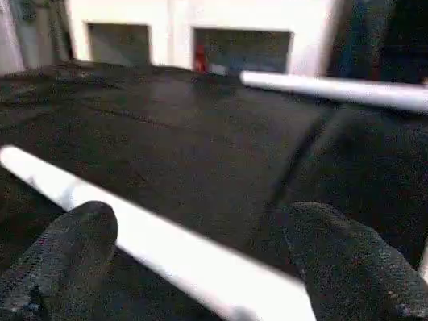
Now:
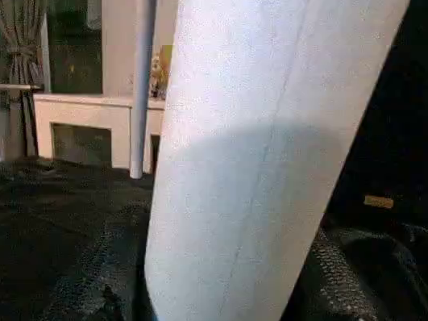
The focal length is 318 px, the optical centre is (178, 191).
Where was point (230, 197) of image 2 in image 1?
out of view
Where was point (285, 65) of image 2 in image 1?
out of view
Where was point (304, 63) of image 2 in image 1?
out of view
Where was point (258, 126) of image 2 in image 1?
out of view
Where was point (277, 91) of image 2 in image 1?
out of view
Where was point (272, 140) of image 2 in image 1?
out of view
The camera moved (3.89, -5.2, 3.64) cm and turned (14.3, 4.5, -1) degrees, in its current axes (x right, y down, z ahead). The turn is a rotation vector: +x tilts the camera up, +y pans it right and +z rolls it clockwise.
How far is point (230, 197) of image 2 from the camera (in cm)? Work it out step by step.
In image 1: out of view, so can't triangulate
Depth ≈ 6.0 cm
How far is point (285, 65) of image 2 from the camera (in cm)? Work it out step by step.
In image 1: out of view, so can't triangulate
Depth ≈ 5.1 cm
